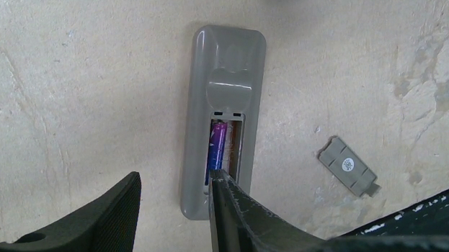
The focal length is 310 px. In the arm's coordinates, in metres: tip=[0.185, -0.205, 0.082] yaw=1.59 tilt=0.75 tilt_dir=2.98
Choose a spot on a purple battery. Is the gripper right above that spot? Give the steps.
Purple battery: at (218, 126)
Spot straight below the gripper: (165, 147)
Offset right in the picture ~ 0.033 m
Offset up in the picture ~ 0.016 m
Picture right, in the arm's axes = (cos(yaw), sin(yaw)) = (cos(1.59), sin(1.59)) = (-0.019, 1.000)
Picture up, in the arm's axes = (-sin(yaw), cos(yaw)) = (-1.000, -0.019)
Move = offset right * picture right + offset up * picture up = 0.033 * (-0.019, 1.000) + 0.016 * (-1.000, -0.019) = (-0.017, 0.033) m
Goal = tip + move = (0.185, -0.205) + (-0.017, 0.033) = (0.168, -0.172) m
Length of the move = sqrt((-0.017)**2 + 0.033**2) = 0.037 m
Lined up (within 0.02 m)? 0.037 >= 0.02, so no
